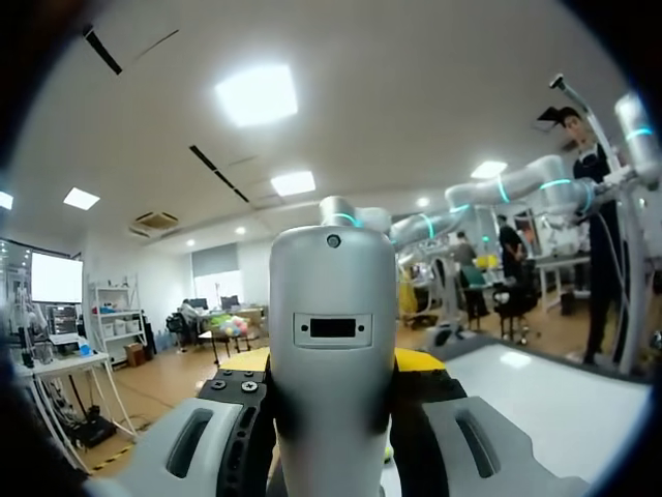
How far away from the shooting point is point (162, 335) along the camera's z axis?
11.455 ft

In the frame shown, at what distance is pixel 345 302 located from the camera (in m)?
0.07

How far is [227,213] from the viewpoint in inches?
144.56

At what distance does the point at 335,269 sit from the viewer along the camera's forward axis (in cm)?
7.3

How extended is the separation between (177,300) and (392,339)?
5748mm

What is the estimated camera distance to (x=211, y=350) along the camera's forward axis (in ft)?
12.06

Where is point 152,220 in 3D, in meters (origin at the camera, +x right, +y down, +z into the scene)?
(-3.266, -0.643, 2.846)

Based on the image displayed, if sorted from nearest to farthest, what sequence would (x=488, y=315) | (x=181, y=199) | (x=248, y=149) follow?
(x=248, y=149), (x=181, y=199), (x=488, y=315)

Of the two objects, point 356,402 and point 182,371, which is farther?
point 182,371

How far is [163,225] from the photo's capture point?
3.22 meters

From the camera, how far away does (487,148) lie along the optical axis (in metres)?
2.59

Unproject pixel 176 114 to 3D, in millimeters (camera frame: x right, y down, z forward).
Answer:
(-1379, -1223, 1206)

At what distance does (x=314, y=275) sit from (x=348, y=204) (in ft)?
1.95

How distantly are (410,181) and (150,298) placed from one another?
5.89 m

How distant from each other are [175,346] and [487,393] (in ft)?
18.16

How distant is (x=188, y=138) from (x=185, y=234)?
286.6cm

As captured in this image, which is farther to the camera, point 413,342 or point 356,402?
point 413,342

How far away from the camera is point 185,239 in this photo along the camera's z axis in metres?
4.07

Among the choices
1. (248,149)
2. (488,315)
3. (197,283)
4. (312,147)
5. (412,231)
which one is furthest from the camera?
(197,283)

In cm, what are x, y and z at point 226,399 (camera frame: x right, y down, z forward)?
(-3.7, 4.8, 5.5)

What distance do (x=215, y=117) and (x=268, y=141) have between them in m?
0.70

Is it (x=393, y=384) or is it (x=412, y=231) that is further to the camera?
(x=412, y=231)

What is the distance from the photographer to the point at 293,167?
2723mm
